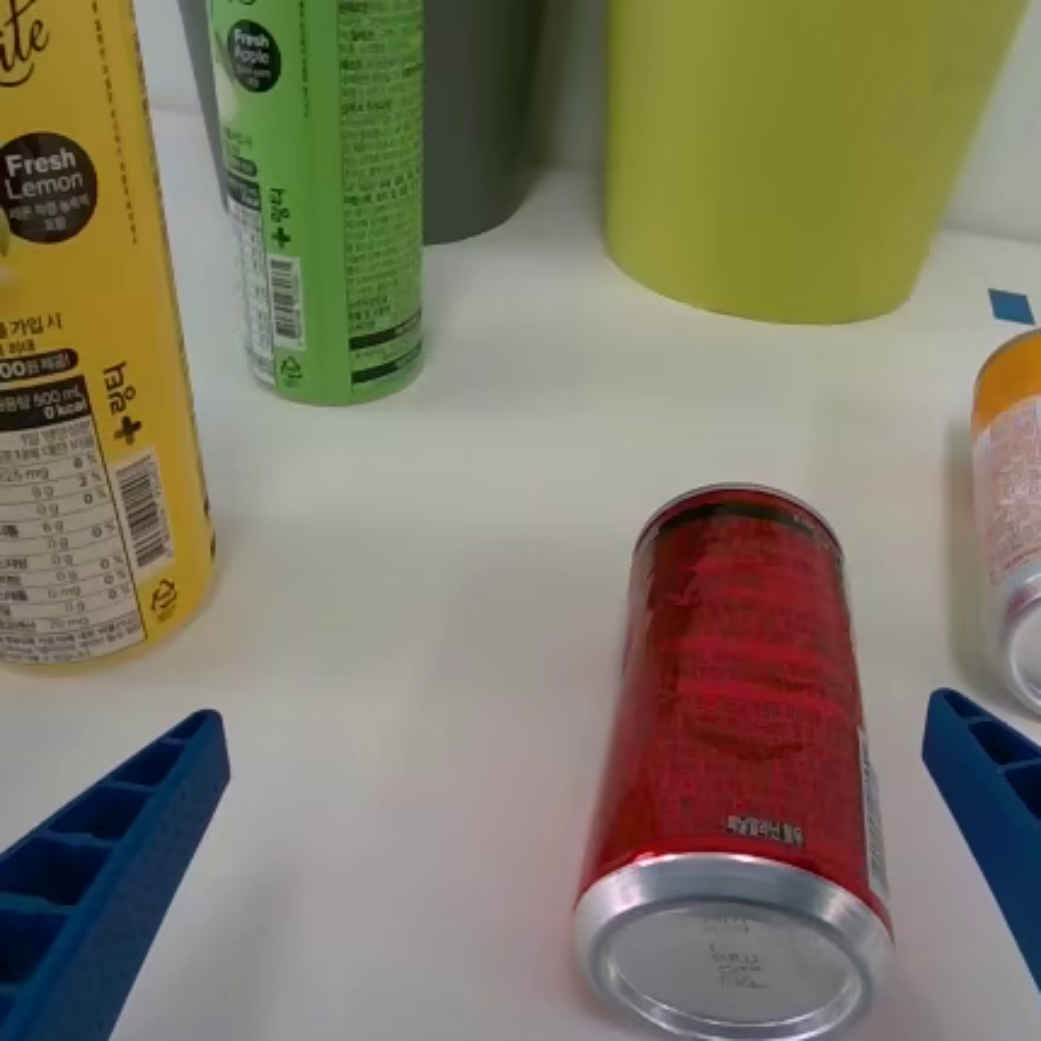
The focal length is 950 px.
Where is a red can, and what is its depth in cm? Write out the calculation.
Position in the image: (734, 766)
Endpoints: (611, 745), (874, 789)
Size in the image = sqrt((874 - 611)^2 + (789 - 745)^2) = 267 px
Physical size: about 4.7 cm
Depth = focal length * physical size / size in the image = 950 * 4.7 / 267 = 16.7 cm
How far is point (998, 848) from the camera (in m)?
0.12
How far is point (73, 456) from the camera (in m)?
0.19
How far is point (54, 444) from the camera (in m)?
0.19
